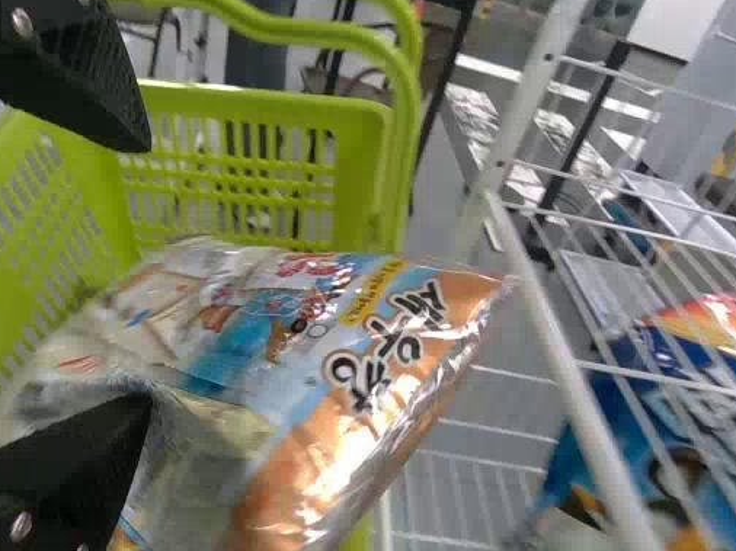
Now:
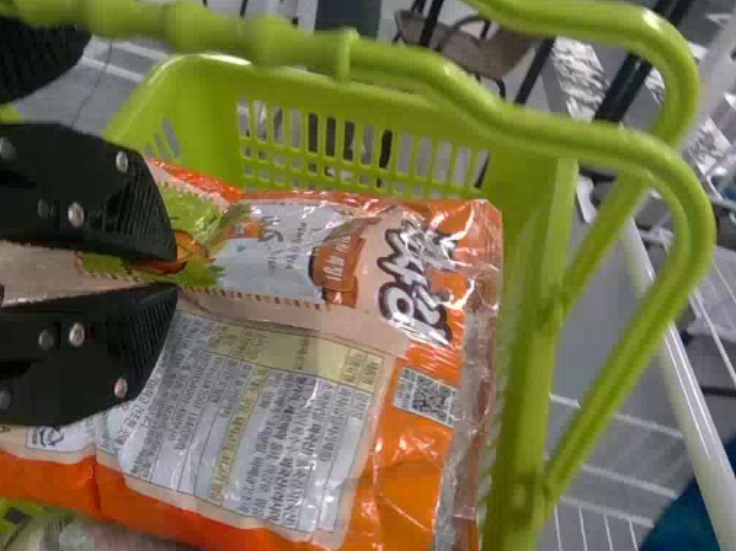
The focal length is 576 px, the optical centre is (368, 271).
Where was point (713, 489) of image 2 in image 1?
[552, 356]
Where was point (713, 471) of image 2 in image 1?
[552, 345]
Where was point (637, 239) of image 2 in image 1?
[499, 206]
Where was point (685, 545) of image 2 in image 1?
[574, 461]
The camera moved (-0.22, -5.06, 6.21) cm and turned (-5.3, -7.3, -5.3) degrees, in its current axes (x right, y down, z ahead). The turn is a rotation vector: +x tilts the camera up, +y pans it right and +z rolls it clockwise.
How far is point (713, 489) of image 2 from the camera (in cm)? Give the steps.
Match in image 1: (552, 356)
Lens distortion: small
Without the rotation = (552, 356) rotated by (5.3, 7.3, 5.3) degrees = (627, 326)
Shift in y = 326 - 489 = -163 px
Pixels from centre = 326 - 271 = 55 px
Depth = (focal length * move down - pixels from centre * move ahead) / shift = (576 * (-5.06) - 55 * 6.21) / (-163) = (-2914.56 - 341.55) / (-163) = -3256.11 / (-163) = 20.0 cm
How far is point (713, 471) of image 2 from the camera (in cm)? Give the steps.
Match in image 1: (552, 345)
Lens distortion: small
Without the rotation = (552, 345) rotated by (5.3, 7.3, 5.3) degrees = (629, 314)
Shift in y = 314 - 471 = -157 px
Pixels from centre = 314 - 271 = 43 px
Depth = (focal length * move down - pixels from centre * move ahead) / shift = (576 * (-5.06) - 43 * 6.21) / (-157) = (-2914.56 - 267.03) / (-157) = -3181.59 / (-157) = 20.3 cm
